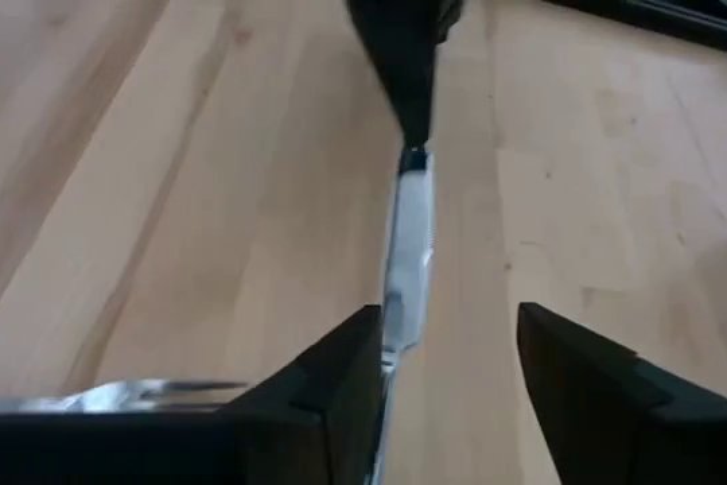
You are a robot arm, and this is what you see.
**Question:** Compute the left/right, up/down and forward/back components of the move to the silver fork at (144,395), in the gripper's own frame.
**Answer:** left by 11.7 cm, down by 6.2 cm and forward by 4.5 cm

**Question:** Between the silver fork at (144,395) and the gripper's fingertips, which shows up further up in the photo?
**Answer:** the gripper's fingertips

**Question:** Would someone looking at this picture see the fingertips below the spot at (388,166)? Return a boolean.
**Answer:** true

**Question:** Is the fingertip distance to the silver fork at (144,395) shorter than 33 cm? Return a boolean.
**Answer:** true

